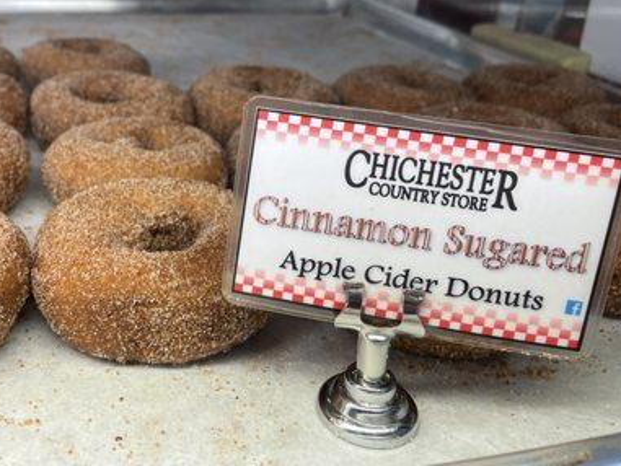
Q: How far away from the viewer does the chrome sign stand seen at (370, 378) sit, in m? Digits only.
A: 0.320
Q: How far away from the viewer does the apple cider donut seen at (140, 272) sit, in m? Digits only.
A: 0.345
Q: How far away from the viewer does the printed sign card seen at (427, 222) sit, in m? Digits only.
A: 0.308
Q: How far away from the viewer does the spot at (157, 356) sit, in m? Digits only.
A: 0.344
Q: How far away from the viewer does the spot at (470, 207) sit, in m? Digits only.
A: 0.305
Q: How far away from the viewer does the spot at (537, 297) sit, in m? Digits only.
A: 0.308
